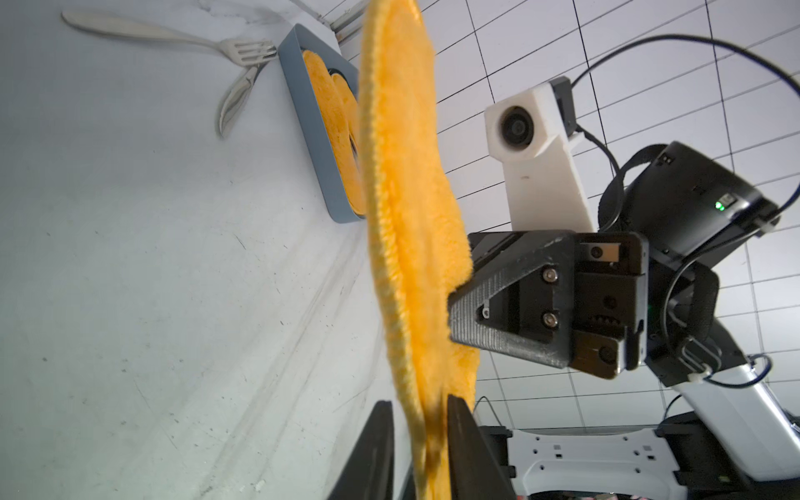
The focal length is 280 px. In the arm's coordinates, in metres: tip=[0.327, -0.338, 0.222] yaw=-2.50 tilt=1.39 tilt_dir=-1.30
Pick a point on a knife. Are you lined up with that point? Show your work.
Knife: pixel (237, 96)
Spot straight below the gripper: (111, 449)
Error right in the picture ≈ -0.061 m (as if seen from straight overhead; perspective puts the point's pixel right of the landing spot)
Error up in the picture ≈ 0.303 m
Picture right, in the arm's axes = (cos(yaw), sin(yaw)) = (cos(-2.50), sin(-2.50)) = (-0.801, -0.598)
Picture up, in the arm's axes = (-sin(yaw), cos(yaw)) = (0.598, -0.801)
Move = error right · picture right + error up · picture up = -0.061 · (-0.801, -0.598) + 0.303 · (0.598, -0.801) = (0.230, -0.206) m
Goal = tip + move = (0.327, -0.338) + (0.230, -0.206) = (0.557, -0.544) m
Distance to move = √(0.230² + (-0.206)²) = 0.309 m
Lined up (within 0.02 m)? 0.309 ≥ 0.02, so no
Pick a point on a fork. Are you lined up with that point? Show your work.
Fork: pixel (248, 53)
Spot straight below the gripper: (111, 449)
Error right in the picture ≈ -0.080 m (as if seen from straight overhead; perspective puts the point's pixel right of the landing spot)
Error up in the picture ≈ 0.369 m
Picture right, in the arm's axes = (cos(yaw), sin(yaw)) = (cos(-2.50), sin(-2.50)) = (-0.801, -0.598)
Picture up, in the arm's axes = (-sin(yaw), cos(yaw)) = (0.598, -0.801)
Move = error right · picture right + error up · picture up = -0.080 · (-0.801, -0.598) + 0.369 · (0.598, -0.801) = (0.285, -0.248) m
Goal = tip + move = (0.327, -0.338) + (0.285, -0.248) = (0.612, -0.586) m
Distance to move = √(0.285² + (-0.248)²) = 0.378 m
Lined up (within 0.02 m)? 0.378 ≥ 0.02, so no
